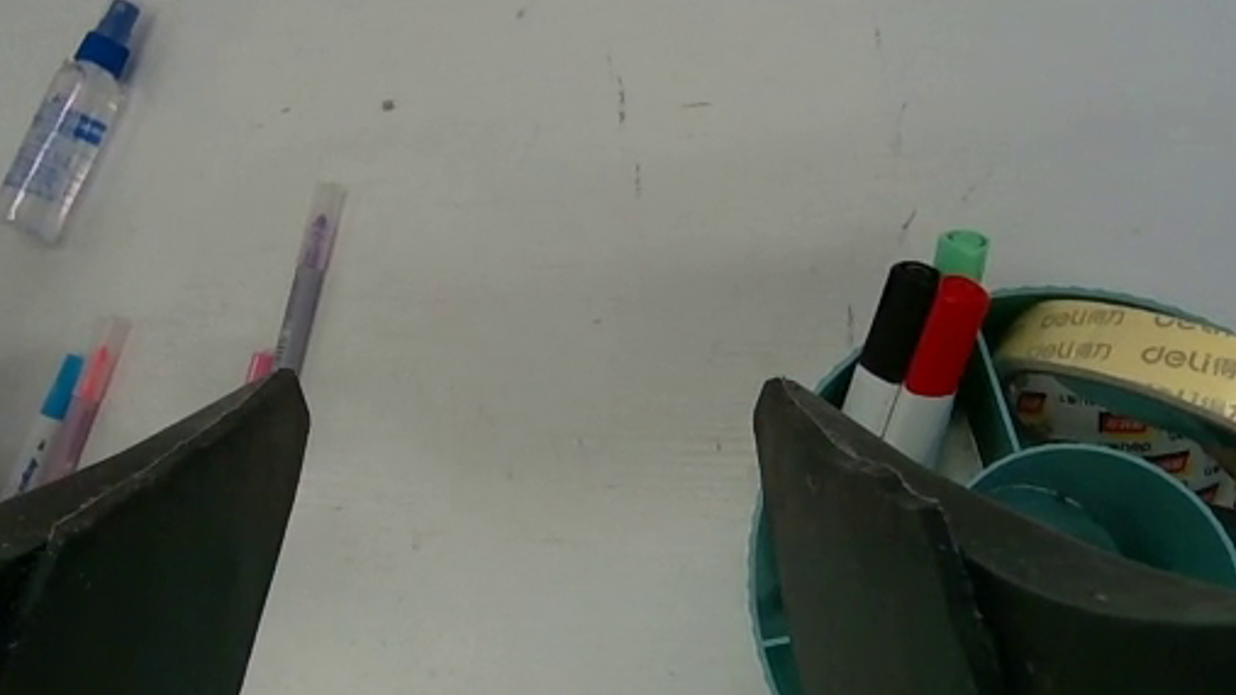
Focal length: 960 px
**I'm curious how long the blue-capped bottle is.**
Around 125 mm long.

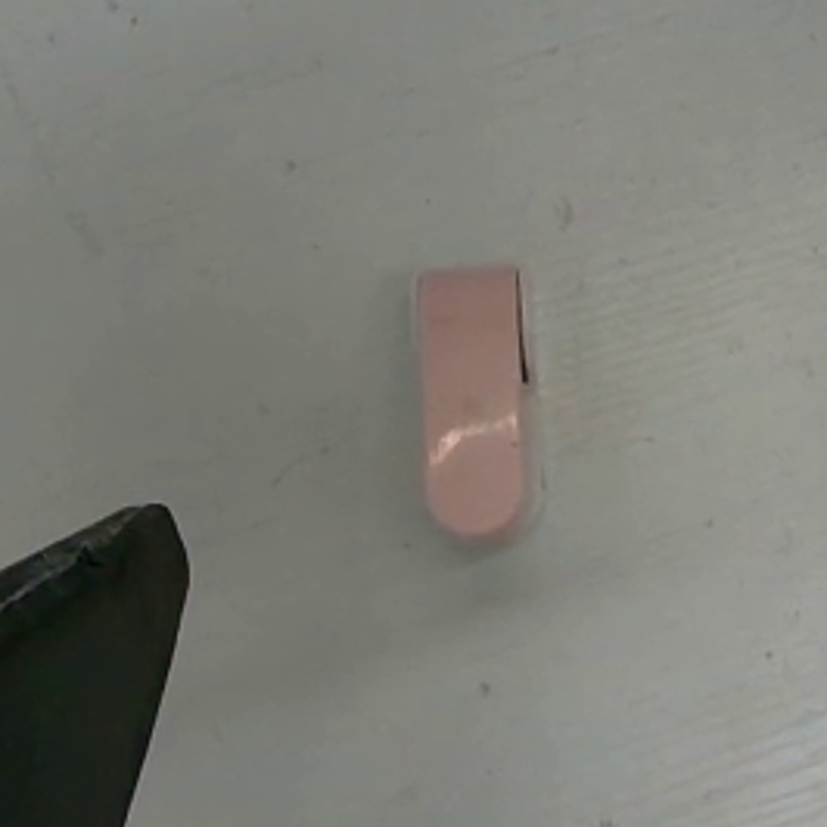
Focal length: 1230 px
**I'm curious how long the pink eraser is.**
Around 62 mm long.

